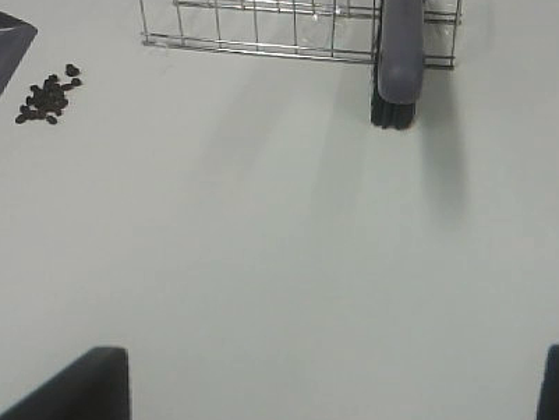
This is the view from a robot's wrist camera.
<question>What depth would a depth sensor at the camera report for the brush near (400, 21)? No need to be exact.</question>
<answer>About 17 inches</answer>
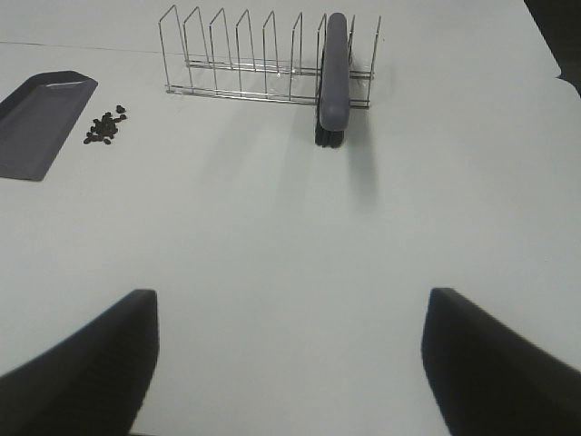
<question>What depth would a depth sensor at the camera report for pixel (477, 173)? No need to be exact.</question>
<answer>About 21 inches</answer>
